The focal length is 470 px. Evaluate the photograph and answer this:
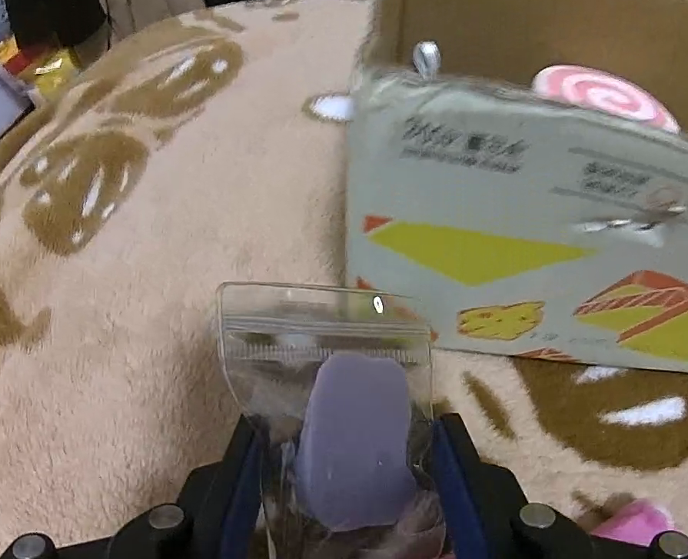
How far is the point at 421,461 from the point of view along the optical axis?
103 mm

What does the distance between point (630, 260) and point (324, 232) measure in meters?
0.129

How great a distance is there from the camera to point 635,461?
0.494 feet

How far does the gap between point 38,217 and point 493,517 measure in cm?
27.3

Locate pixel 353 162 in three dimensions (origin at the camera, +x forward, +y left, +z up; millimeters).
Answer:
(102, -2, 26)

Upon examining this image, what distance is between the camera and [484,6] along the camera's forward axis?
0.612 feet

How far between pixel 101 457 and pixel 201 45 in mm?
322

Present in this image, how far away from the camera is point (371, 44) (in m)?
0.090

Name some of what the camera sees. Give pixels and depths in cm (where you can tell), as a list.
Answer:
- clear zip bag (331, 403)
- pink-swirl roll cushion (604, 91): 18.2 cm
- cardboard box (589, 257): 11.4 cm

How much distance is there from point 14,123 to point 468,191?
1.220 meters

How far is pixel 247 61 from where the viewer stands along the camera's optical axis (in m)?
0.306

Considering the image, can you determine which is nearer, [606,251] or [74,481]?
[606,251]

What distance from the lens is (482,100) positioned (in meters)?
0.081

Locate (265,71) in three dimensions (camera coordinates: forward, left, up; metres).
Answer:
(0.296, 0.053, 0.140)

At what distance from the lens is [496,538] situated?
0.067 metres

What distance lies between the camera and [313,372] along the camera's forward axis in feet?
0.382

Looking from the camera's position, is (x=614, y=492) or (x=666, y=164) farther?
(x=614, y=492)
